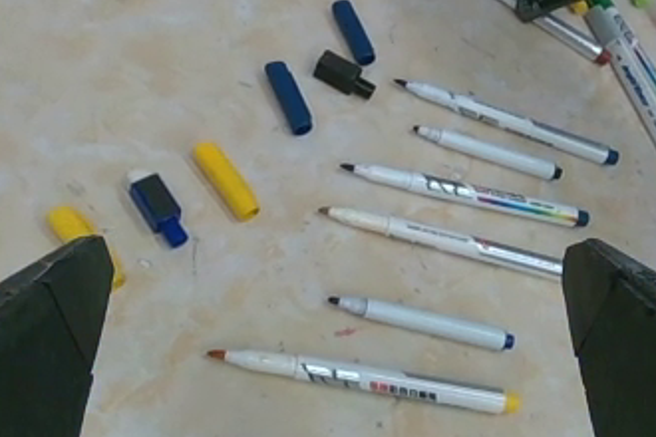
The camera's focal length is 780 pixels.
**Question:** Sideways distance, fingertips to the yellow cap located at [225, 177], in mm?
**Answer:** left: 52

**Question:** Is the blue pen cap located at [281, 80] on the left or right of the gripper as seen in the photo?
**Answer:** left

**Question:** How far forward is the yellow cap located at [225, 177], measured from the fingertips along where the gripper points, in mm?
**Answer:** 143

**Question:** Along the gripper's pointing direction, how far is the fingertip plane from the blue pen cap located at [281, 80], in mm?
**Answer:** 209

